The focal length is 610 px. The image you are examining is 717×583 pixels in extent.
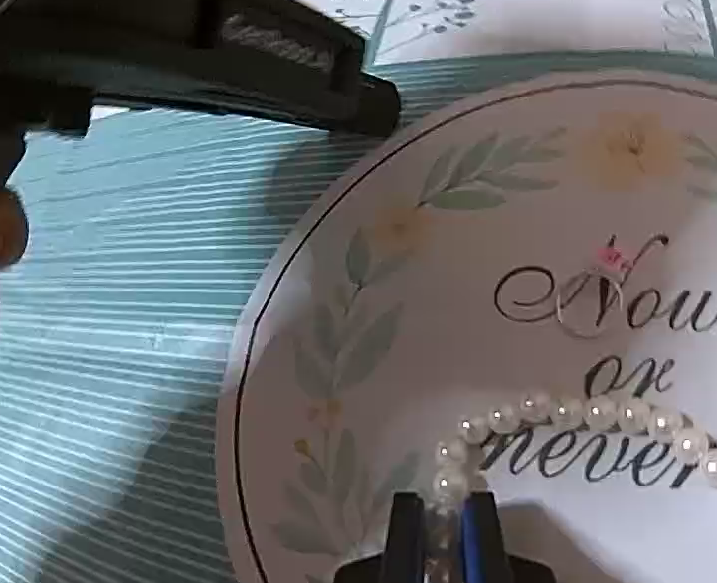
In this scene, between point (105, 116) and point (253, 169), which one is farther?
point (105, 116)

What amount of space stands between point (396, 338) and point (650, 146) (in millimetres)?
92

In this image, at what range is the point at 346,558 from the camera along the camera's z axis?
13.2 cm

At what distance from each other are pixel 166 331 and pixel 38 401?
2.51 inches

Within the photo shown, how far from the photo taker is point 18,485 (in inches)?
7.36

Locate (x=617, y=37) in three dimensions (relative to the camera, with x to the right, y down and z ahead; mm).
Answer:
(87, -92, 188)

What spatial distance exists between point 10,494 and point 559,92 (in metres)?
0.234

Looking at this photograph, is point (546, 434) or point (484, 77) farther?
point (484, 77)

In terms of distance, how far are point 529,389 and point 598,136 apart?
0.082m

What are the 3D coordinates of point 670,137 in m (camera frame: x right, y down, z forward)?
(0.089, -0.047, 0.158)

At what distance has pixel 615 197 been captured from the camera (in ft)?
0.507

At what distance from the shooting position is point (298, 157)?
21.0 centimetres

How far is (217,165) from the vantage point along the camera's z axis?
226mm

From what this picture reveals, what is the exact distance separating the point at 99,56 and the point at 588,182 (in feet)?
0.431

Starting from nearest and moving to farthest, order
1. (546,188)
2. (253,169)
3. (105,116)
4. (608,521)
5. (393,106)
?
1. (608,521)
2. (546,188)
3. (393,106)
4. (253,169)
5. (105,116)

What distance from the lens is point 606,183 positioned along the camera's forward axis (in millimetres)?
158

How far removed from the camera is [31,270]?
24.6cm

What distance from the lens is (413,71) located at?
21.3 centimetres

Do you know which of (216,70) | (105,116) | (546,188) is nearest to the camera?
(216,70)

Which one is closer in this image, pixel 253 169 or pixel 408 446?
pixel 408 446

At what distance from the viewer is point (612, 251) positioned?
0.147 m

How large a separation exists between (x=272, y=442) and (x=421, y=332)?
0.158 ft

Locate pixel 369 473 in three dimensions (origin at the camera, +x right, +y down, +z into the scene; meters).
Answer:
(0.002, 0.043, 0.141)
